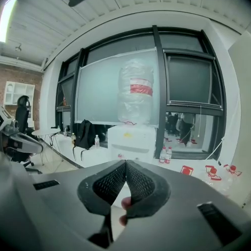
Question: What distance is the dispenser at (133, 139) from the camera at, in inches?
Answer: Around 17.1 inches.

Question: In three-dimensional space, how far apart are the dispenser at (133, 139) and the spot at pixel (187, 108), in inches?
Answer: Around 33.0 inches.

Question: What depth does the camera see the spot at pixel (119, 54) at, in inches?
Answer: Around 40.3 inches.

